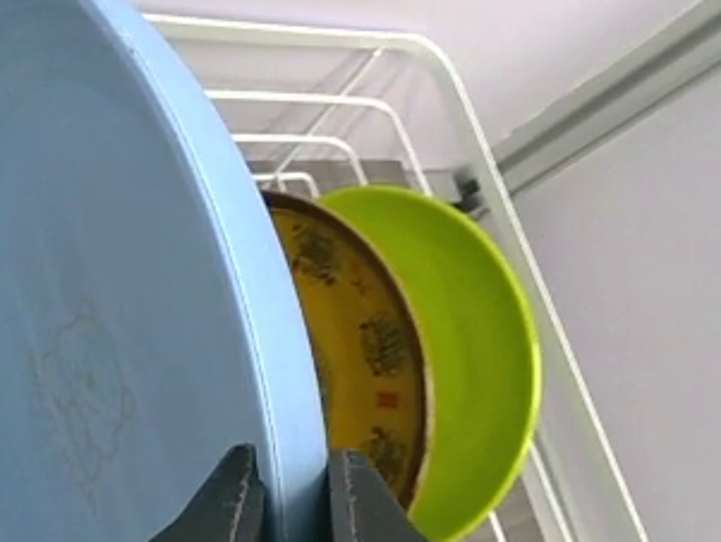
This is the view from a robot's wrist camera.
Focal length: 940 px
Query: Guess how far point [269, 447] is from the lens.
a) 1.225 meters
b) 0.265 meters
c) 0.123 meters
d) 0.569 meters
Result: c
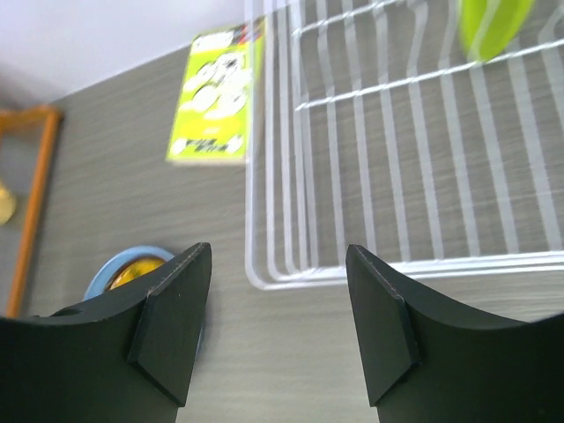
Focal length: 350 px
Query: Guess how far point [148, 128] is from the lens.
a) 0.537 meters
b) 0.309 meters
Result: a
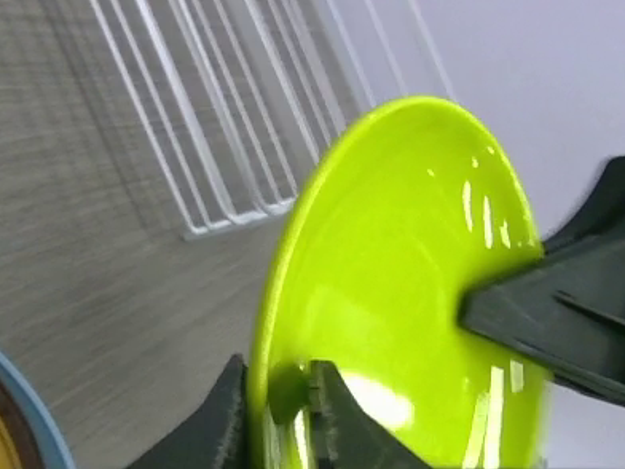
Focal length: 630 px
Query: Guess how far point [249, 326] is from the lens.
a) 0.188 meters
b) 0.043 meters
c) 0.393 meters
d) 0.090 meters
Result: c
